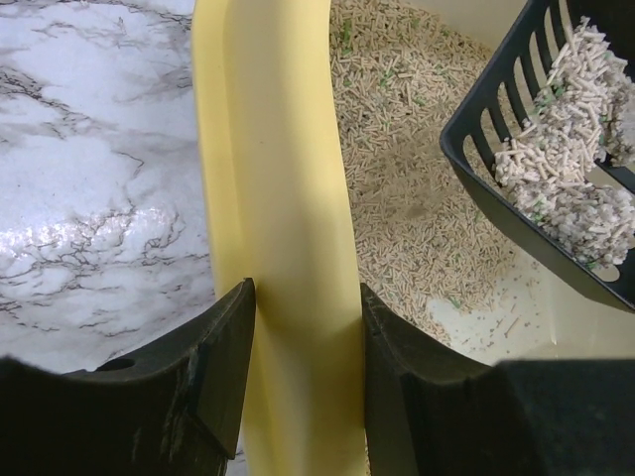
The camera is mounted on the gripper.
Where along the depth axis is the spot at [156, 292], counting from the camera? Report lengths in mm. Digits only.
222
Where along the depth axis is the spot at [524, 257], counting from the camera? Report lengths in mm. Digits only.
310
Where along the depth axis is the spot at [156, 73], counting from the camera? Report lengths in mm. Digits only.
226
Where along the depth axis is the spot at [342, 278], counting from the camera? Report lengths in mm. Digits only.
106
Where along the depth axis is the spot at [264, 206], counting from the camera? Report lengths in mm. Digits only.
123
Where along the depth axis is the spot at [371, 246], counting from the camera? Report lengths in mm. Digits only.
248
